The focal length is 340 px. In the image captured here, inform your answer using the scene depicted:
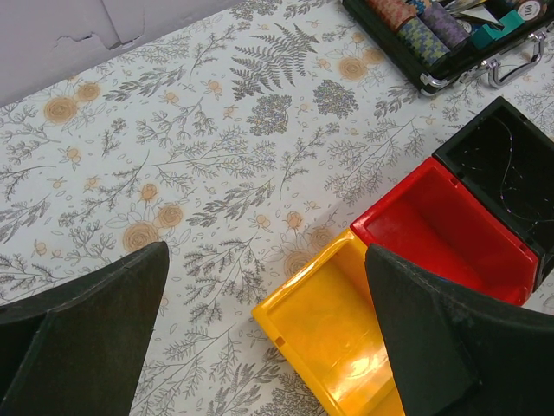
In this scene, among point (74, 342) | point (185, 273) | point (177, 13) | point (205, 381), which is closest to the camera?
point (74, 342)

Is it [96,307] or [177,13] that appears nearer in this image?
[96,307]

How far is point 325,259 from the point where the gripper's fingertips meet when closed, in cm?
16.6

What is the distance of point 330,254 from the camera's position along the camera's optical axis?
30.7 centimetres

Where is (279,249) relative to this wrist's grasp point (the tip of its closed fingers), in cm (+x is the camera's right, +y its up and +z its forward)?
(1.2, -2.5, 23.6)

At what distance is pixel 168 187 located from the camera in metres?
0.399

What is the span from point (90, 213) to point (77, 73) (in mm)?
200

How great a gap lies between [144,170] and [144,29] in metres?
0.206

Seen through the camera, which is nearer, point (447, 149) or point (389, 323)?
point (389, 323)

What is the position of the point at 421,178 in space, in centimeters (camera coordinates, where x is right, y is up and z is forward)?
(15.9, 3.4, 35.3)

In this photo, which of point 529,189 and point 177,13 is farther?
point 177,13

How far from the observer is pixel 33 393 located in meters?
0.068

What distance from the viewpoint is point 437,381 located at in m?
0.088

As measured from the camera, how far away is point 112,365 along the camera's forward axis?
0.099 meters

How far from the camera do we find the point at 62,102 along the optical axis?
42.5cm

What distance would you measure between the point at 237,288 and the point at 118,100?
0.282 metres

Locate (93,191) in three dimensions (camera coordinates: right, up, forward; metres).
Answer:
(-0.205, 0.022, 0.392)

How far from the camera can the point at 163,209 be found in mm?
391

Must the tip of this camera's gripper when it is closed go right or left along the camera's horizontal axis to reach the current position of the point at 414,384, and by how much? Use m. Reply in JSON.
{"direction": "right", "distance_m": 0.045}

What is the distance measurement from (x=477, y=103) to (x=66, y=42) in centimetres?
54.4

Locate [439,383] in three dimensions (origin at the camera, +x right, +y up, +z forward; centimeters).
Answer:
(4.4, -4.5, 8.7)

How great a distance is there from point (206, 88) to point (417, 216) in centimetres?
31.2

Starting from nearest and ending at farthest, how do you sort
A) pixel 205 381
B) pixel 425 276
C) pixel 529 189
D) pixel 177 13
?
pixel 425 276 → pixel 205 381 → pixel 529 189 → pixel 177 13

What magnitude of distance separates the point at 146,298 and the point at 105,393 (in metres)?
0.036

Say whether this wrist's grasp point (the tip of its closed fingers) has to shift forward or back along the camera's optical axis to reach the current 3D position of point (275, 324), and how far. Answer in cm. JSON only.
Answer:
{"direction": "forward", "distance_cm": 20.7}

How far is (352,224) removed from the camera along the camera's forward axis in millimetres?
318

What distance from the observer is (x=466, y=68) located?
43.8cm
